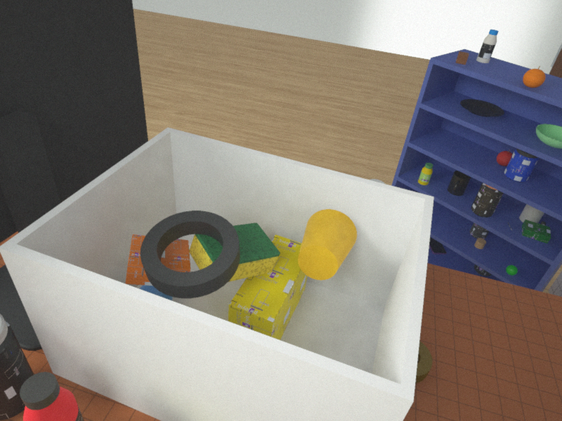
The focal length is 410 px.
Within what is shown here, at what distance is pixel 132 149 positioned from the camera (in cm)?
73.5

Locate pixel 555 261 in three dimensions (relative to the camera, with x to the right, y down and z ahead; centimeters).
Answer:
(94.5, 17.6, 141.9)

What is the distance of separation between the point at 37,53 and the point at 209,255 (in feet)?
1.068

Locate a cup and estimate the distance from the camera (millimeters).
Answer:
(326, 243), 529 millimeters

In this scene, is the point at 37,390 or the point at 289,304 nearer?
the point at 37,390

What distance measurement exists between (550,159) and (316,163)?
4.458 ft

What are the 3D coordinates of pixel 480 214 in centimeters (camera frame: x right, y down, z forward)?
(77.1, 1.5, 158.9)

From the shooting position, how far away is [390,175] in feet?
8.123

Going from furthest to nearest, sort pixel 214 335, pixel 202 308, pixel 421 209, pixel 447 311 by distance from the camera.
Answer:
pixel 447 311 → pixel 202 308 → pixel 421 209 → pixel 214 335

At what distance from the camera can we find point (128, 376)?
460 millimetres

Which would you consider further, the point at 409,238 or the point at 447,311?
the point at 447,311

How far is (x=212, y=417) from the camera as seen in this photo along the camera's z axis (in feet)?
1.461

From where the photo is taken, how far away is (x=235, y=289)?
2.194 ft

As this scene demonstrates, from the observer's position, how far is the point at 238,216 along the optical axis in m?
0.668

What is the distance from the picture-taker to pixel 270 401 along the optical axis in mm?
384

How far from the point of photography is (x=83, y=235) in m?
0.497

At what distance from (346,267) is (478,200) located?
114.3cm

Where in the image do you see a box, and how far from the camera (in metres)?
[271, 293], 0.541 metres

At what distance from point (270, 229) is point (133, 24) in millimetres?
388
